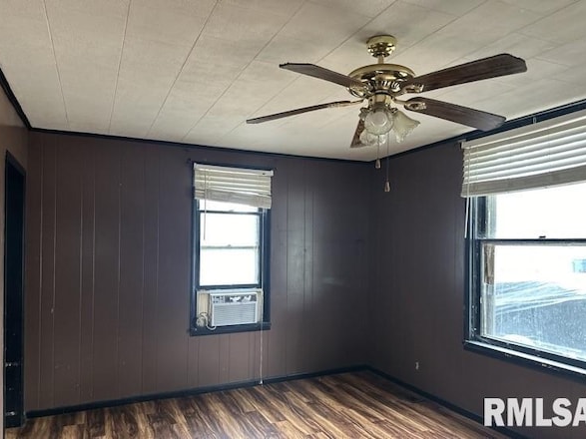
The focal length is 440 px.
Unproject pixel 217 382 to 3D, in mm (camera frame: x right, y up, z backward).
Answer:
(-727, -1562, -4193)

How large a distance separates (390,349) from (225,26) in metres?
3.74

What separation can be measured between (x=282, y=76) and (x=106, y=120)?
164cm

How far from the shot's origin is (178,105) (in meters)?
2.90

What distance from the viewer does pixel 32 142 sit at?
3.56 meters

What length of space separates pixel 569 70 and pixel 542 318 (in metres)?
1.77

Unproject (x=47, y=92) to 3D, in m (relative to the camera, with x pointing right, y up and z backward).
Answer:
(-1.50, 0.78, -2.66)

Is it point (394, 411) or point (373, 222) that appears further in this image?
point (373, 222)

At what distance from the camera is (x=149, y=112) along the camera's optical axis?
3071 millimetres

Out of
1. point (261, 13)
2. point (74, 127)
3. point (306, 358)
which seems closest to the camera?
point (261, 13)

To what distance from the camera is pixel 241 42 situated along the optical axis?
1963 millimetres

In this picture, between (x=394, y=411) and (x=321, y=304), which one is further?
(x=321, y=304)

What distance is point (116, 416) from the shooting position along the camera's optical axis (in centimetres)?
358

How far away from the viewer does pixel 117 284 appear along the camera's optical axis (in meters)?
3.83

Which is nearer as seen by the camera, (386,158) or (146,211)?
(146,211)

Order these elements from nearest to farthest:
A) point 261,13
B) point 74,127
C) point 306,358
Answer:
point 261,13, point 74,127, point 306,358

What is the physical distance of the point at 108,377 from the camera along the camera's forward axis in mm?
3773

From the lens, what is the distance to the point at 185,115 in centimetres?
314

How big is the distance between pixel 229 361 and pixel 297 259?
122 cm

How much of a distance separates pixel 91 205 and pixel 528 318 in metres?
3.62

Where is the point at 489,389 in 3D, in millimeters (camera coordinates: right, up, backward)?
(1533, -1328, -3449)

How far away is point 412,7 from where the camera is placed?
166cm

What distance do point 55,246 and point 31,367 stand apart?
3.25 feet
